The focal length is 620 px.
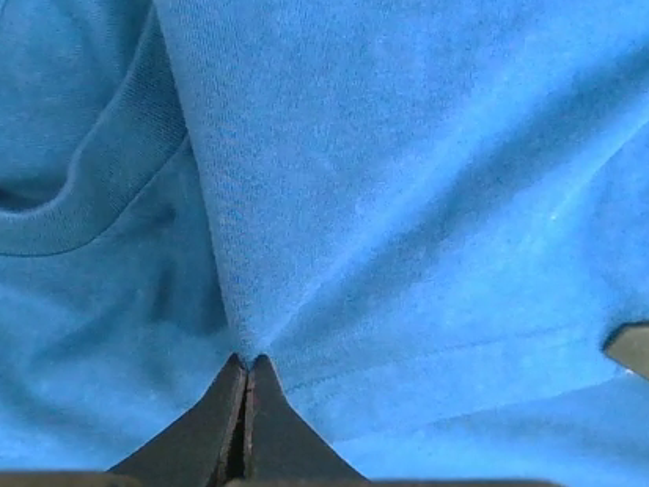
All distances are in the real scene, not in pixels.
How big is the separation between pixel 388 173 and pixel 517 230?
51 millimetres

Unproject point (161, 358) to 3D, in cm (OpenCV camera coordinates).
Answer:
(-5.5, 3.9, 20.1)

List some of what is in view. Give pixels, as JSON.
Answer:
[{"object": "blue cloth", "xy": [245, 358]}]

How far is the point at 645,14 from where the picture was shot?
21.5 centimetres

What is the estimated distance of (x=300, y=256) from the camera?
0.167 meters

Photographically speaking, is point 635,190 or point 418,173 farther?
point 635,190

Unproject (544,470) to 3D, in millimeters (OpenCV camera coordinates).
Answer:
(95, 98, 267)

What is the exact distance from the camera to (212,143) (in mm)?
158

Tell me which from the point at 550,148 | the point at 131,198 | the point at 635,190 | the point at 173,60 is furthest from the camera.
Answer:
the point at 635,190

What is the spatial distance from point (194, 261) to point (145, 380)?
0.150 ft

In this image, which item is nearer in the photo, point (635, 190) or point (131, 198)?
point (131, 198)

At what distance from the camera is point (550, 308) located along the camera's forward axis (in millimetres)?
212

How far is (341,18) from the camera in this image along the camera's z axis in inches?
6.75

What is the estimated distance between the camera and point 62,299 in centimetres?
18.2

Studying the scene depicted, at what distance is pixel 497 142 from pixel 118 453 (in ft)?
0.538

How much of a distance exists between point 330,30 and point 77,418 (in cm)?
14.6

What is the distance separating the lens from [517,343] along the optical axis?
20.8cm

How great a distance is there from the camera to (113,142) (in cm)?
17.3
